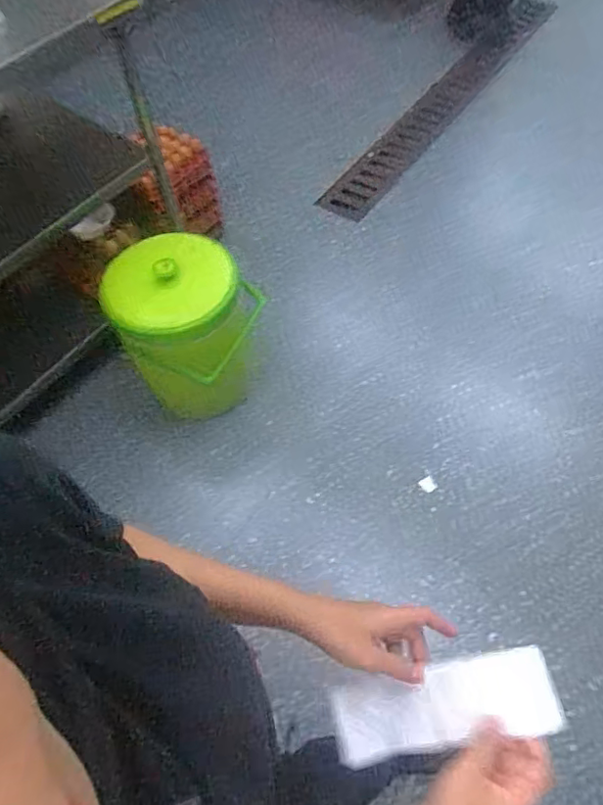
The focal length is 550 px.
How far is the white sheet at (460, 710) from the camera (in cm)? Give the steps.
Opposite edges: (334, 727), (556, 689)
Physical size ~ 19.7 cm
Apparent size = sqrt((556 - 334)**2 + (727 - 689)**2) = 225 px
Distance from the camera = focal length * physical size / apparent size = 550 * 19.7 / 225 = 48.2 cm
